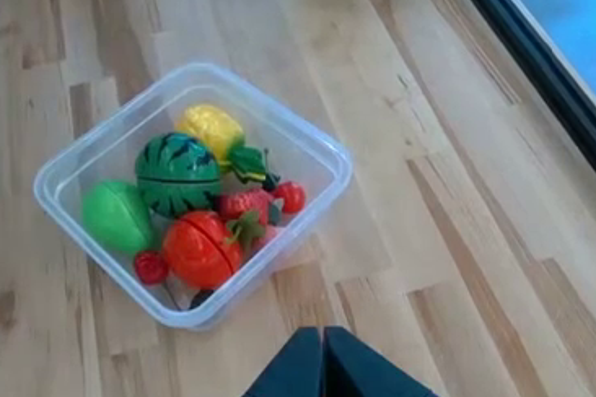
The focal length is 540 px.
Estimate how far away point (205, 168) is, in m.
0.367
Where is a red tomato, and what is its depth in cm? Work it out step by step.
Position in the image: (202, 254)
Endpoints: (175, 223), (229, 277)
Size in the image = √((229 - 175)² + (277 - 223)²) = 76 px
Actual size ≈ 5.1 cm
Distance = focal length × actual size / size in the image = 540 × 5.1 / 76 = 36.2 cm
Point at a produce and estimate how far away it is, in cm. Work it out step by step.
Position in the image: (176, 166)
Endpoints: (139, 184), (216, 162)
Size in the image = √((216 - 139)² + (184 - 162)²) = 80 px
Actual size ≈ 5.6 cm
Distance = focal length × actual size / size in the image = 540 × 5.6 / 80 = 37.8 cm
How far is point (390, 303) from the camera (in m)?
0.380
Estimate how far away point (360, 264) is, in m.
0.396
